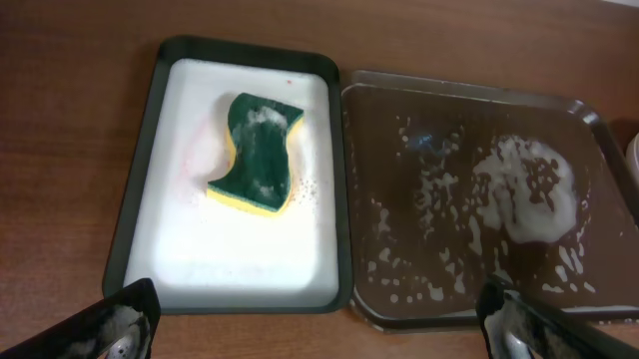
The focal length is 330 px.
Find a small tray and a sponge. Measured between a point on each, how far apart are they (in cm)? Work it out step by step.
Small tray: pixel (230, 262), depth ≈ 27.7 cm
Sponge: pixel (252, 189), depth ≈ 28.0 cm
Difference in the image plane ≈ 6.5 cm
Depth difference = 28.0 − 27.7 = 0.3 cm
Straight-line distance = √(difference in the image plane² + depth difference²) = √(6.5² + 0.3²) = 6.5 cm
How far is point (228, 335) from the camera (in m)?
0.266
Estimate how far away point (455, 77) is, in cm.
46.5
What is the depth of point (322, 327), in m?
0.285
